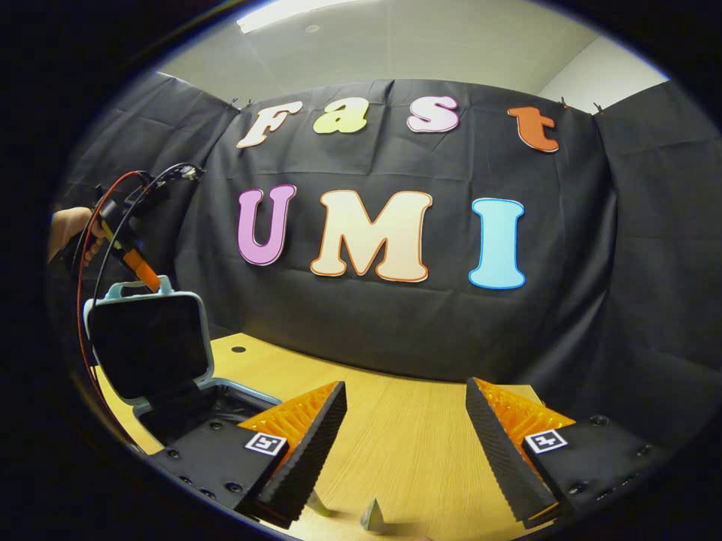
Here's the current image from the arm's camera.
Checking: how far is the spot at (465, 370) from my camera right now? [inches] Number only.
24.5
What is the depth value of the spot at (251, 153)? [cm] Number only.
85.9
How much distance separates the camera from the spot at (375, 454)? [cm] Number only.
34.0
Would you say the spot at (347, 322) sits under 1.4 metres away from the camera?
yes
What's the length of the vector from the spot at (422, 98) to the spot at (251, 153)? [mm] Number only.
745
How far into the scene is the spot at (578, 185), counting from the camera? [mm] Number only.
511
